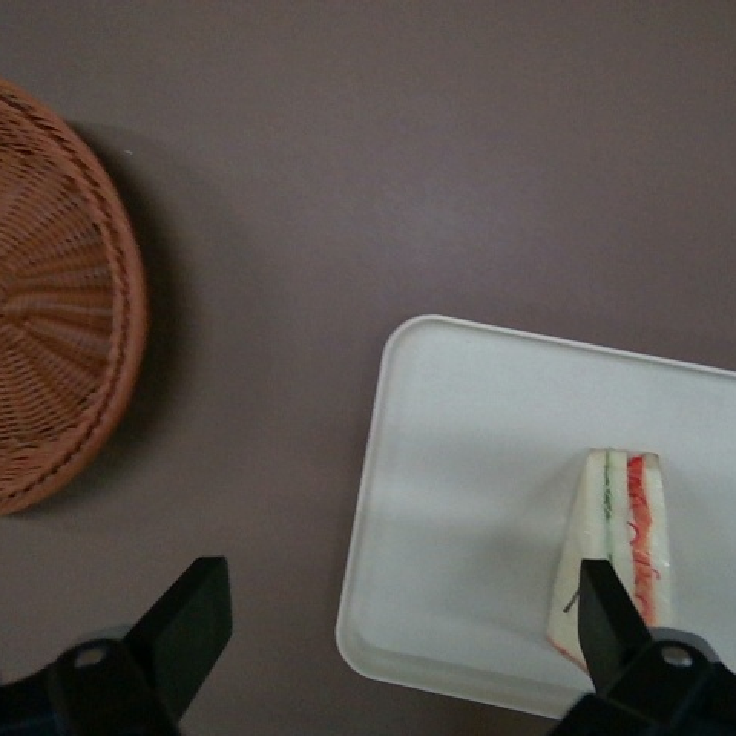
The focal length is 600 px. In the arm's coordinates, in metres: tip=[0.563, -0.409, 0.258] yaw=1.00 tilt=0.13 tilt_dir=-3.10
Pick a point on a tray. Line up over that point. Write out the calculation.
Tray: at (465, 460)
Where the gripper would land: (461, 429)
Gap right in the image ≈ 0.002 m
Gap up in the image ≈ -0.021 m
Image right, in the arm's axes = (cos(yaw), sin(yaw)) = (cos(1.00), sin(1.00)) = (0.540, 0.841)
Image up, in the arm's axes = (-sin(yaw), cos(yaw)) = (-0.841, 0.540)
Move = gap right * image right + gap up * image up = 0.002 * (0.540, 0.841) + (-0.021) * (-0.841, 0.540) = (0.019, -0.010) m
Target = tip + move = (0.563, -0.409) + (0.019, -0.010) = (0.582, -0.419) m
Distance to move = sqrt(0.019^2 + (-0.010)^2) = 0.021 m
Already lined up (within 0.02 m)? 0.021 >= 0.02, so no
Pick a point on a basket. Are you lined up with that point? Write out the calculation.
Basket: at (37, 290)
Where the gripper would land: (461, 429)
Gap right in the image ≈ -0.294 m
Gap up in the image ≈ 0.101 m
Image right, in the arm's axes = (cos(yaw), sin(yaw)) = (cos(1.00), sin(1.00)) = (0.540, 0.841)
Image up, in the arm's axes = (-sin(yaw), cos(yaw)) = (-0.841, 0.540)
Move = gap right * image right + gap up * image up = -0.294 * (0.540, 0.841) + 0.101 * (-0.841, 0.540) = (-0.244, -0.193) m
Target = tip + move = (0.563, -0.409) + (-0.244, -0.193) = (0.319, -0.602) m
Distance to move = sqrt((-0.244)^2 + (-0.193)^2) = 0.311 m
Lined up (within 0.02 m)? 0.311 >= 0.02, so no
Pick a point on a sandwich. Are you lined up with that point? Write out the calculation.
Sandwich: at (621, 531)
Where the gripper would land: (461, 429)
Gap right in the image ≈ 0.104 m
Gap up in the image ≈ -0.063 m
Image right, in the arm's axes = (cos(yaw), sin(yaw)) = (cos(1.00), sin(1.00)) = (0.540, 0.841)
Image up, in the arm's axes = (-sin(yaw), cos(yaw)) = (-0.841, 0.540)
Move = gap right * image right + gap up * image up = 0.104 * (0.540, 0.841) + (-0.063) * (-0.841, 0.540) = (0.109, 0.053) m
Target = tip + move = (0.563, -0.409) + (0.109, 0.053) = (0.672, -0.356) m
Distance to move = sqrt(0.109^2 + 0.053^2) = 0.121 m
Lined up (within 0.02 m)? 0.121 >= 0.02, so no
